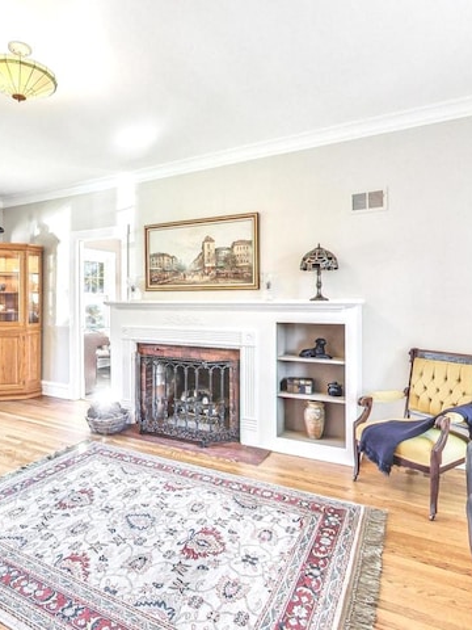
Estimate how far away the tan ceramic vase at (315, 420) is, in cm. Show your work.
Edges: (315, 401), (313, 439)
Real size ≈ 33.2 cm
Size in the image = √((315 - 313)² + (439 - 401)²) = 38 px
Focal length ≈ 390 px
Depth = focal length · real size / size in the image = 390 · 33.2 / 38 = 340.7 cm
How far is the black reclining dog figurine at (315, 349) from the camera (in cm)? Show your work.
Edges: (298, 355), (330, 355)
Real size ≈ 28.1 cm
Size in the image = 330 - 298 = 32 px
Depth = focal length · real size / size in the image = 390 · 28.1 / 32 = 342.5 cm
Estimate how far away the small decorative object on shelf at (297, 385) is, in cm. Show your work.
Edges: (280, 384), (314, 386)
Real size ≈ 30.2 cm
Size in the image = √((314 - 280)² + (386 - 384)²) = 34 px
Depth = focal length · real size / size in the image = 390 · 30.2 / 34 = 346.4 cm
